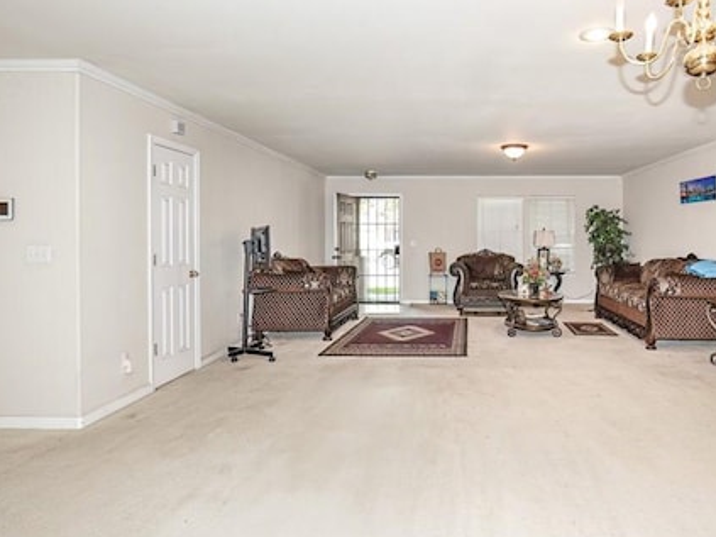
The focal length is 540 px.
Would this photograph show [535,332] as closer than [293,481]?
No

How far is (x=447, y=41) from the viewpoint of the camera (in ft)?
10.1

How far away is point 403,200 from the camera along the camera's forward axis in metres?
10.1

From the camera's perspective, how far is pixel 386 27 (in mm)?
2926

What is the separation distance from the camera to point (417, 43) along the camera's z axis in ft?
10.3

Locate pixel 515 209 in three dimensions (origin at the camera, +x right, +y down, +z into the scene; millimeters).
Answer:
(2930, -1096, 9763)

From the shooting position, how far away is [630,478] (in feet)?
8.60

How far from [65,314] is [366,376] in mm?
2305

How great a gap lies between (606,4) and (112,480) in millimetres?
3435

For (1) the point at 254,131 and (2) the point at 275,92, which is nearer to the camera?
(2) the point at 275,92

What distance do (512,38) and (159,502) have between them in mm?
3003

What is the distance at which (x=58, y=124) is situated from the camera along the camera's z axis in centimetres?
379

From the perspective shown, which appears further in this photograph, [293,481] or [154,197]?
[154,197]

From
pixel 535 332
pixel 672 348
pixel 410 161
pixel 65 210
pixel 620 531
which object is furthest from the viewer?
pixel 410 161

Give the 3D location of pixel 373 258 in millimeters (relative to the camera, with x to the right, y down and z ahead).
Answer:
(328, -197, 10379)

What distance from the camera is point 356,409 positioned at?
392 cm

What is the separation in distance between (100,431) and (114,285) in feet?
3.34

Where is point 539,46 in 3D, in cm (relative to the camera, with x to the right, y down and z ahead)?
(109, -133, 312)

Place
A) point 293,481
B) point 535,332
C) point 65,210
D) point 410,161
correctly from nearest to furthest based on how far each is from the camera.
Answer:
point 293,481 < point 65,210 < point 535,332 < point 410,161

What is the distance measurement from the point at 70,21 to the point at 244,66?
3.38 feet

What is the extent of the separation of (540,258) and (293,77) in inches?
259

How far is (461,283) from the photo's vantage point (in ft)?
28.2

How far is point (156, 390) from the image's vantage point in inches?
184
